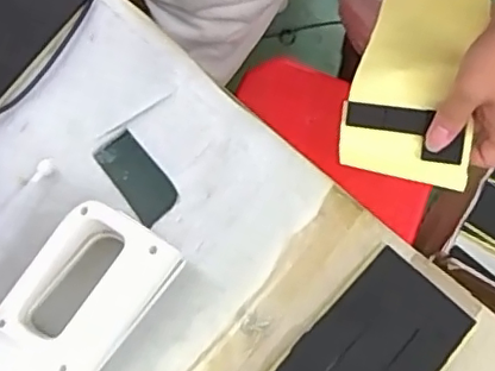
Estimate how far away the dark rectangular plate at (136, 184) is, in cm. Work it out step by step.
Endpoints: (108, 139), (165, 214)
Actual size ≈ 8.5 cm
Size in the image = √((165 - 108)² + (214 - 139)²) = 94 px
Focal length ≈ 660 px
Depth = focal length × actual size / size in the image = 660 × 8.5 / 94 = 59.7 cm
